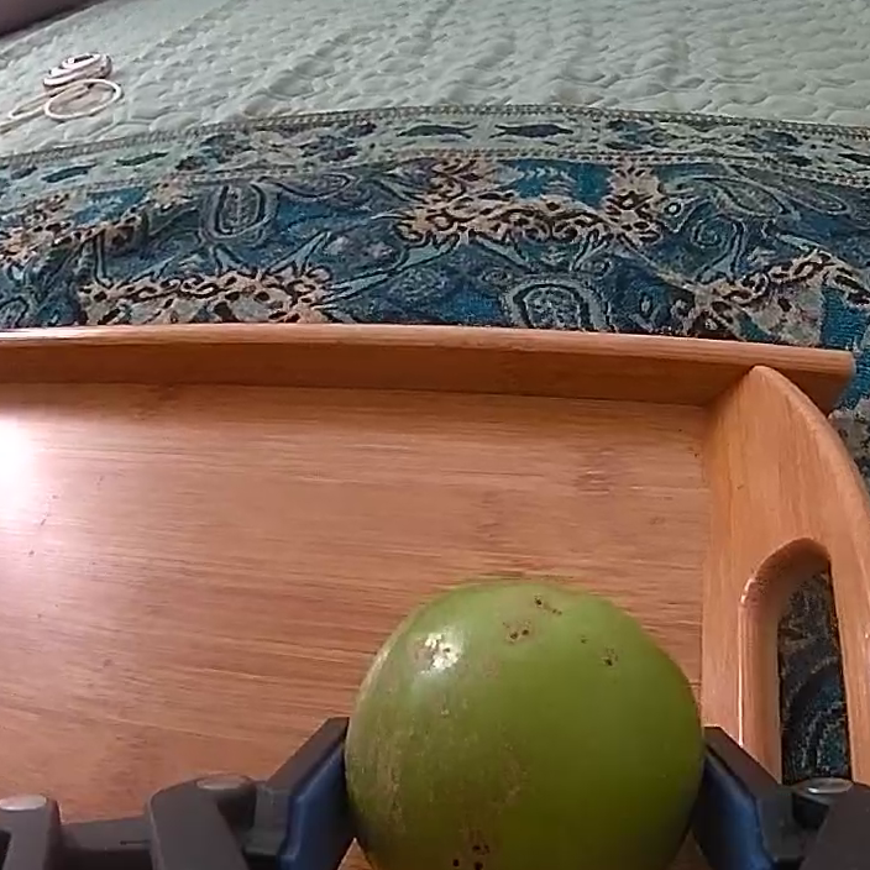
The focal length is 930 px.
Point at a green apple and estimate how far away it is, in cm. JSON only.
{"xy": [523, 755], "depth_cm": 10.7}
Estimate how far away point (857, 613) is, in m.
0.166
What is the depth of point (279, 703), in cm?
19.3
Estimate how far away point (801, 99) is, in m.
0.502
